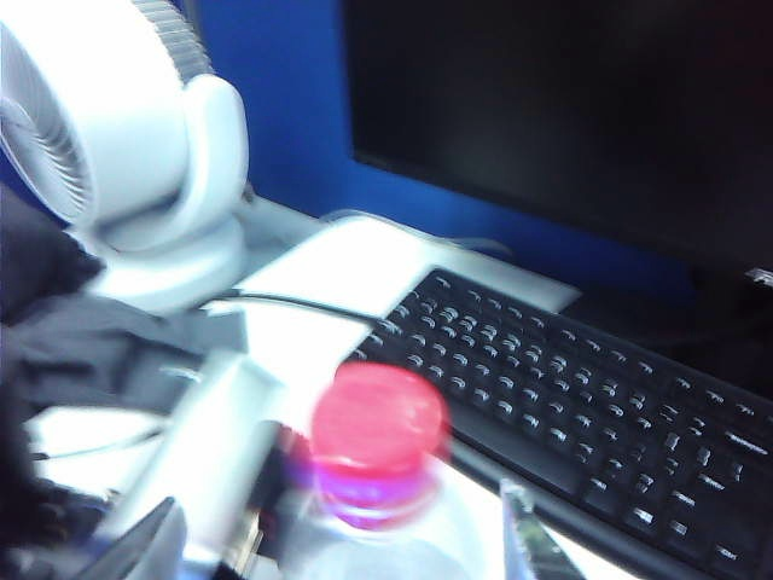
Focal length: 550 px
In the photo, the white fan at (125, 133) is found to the left of the gripper.
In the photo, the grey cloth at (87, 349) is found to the left of the gripper.
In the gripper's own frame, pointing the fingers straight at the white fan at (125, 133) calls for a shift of 8.5 in left and 1.7 in down.
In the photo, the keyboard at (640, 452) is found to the right of the gripper.
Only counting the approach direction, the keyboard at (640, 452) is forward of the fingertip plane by 7.2 in.
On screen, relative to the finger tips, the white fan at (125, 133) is higher.
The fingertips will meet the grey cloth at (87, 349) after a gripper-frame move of 8.6 in left, 6.6 in down and 10.0 in forward.
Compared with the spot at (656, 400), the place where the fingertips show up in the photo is lower.
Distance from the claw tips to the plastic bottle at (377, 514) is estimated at 1.8 in.
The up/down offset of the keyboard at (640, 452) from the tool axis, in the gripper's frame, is 7.4 in down.
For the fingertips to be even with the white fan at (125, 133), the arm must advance 14.9 in.
